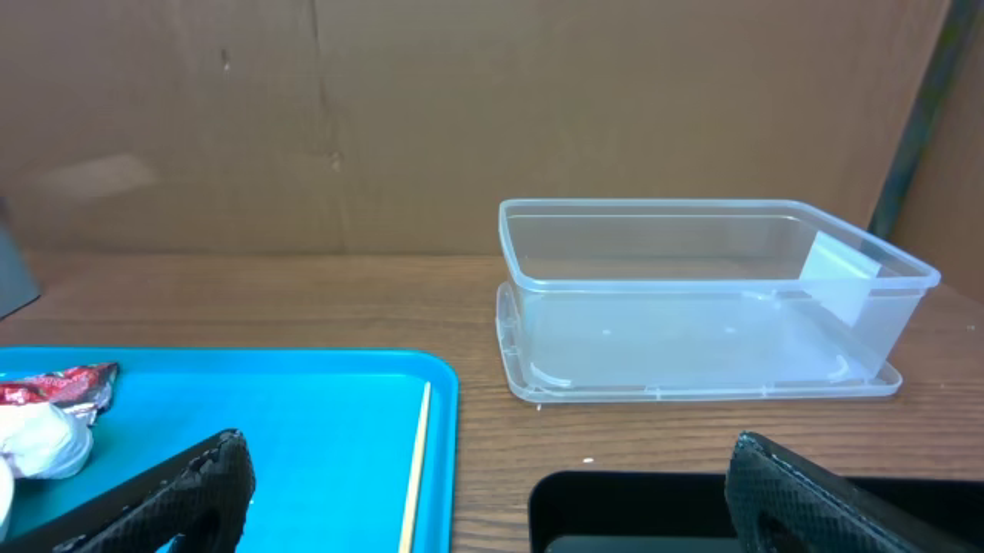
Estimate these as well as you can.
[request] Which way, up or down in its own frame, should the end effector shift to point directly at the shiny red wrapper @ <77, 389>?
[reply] down
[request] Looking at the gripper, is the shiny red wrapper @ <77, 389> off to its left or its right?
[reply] left
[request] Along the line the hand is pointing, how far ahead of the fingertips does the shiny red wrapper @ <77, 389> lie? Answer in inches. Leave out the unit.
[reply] 9
